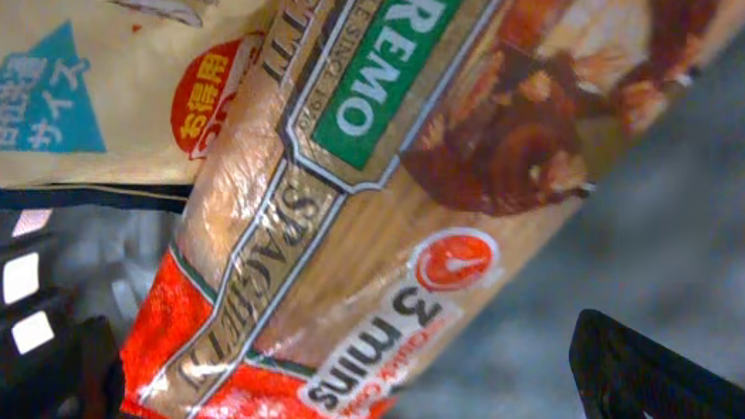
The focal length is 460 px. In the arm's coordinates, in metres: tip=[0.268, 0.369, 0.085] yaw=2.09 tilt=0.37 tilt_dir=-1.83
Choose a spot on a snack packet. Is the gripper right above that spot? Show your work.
Snack packet: pixel (486, 46)
Going straight down, the gripper lands at: (359, 307)
Gap right in the image ≈ 0.024 m
Gap up in the image ≈ 0.059 m
Image right, in the arm's axes = (cos(yaw), sin(yaw)) = (cos(2.09), sin(2.09)) = (-0.496, 0.868)
Image up, in the arm's axes = (-sin(yaw), cos(yaw)) = (-0.868, -0.496)
Move = gap right · image right + gap up · image up = 0.024 · (-0.496, 0.868) + 0.059 · (-0.868, -0.496) = (-0.063, -0.008) m
Goal = tip + move = (0.268, 0.369) + (-0.063, -0.008) = (0.205, 0.361) m
Length of the move = √((-0.063)² + (-0.008)²) = 0.064 m
Lined up (within 0.02 m)? 0.064 ≥ 0.02, so no
